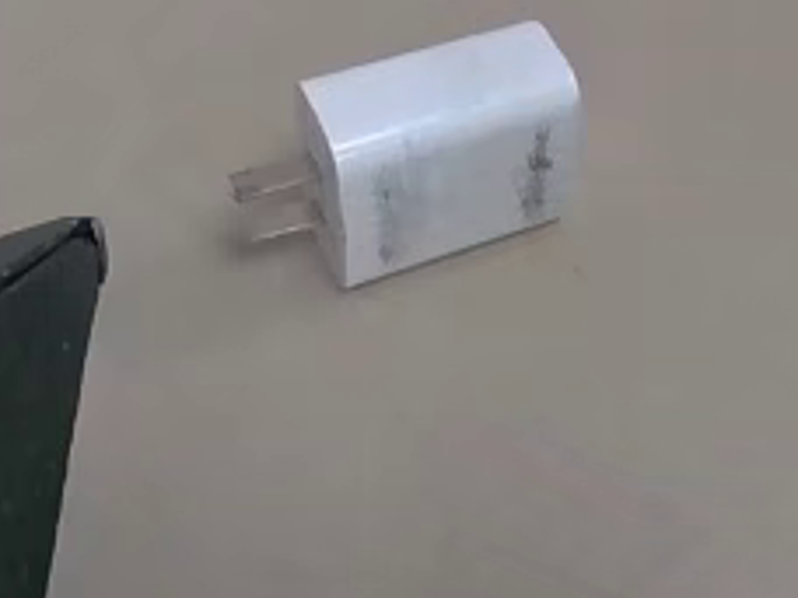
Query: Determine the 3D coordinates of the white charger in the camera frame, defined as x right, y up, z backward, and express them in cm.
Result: 0.5, 0.3, -23.5
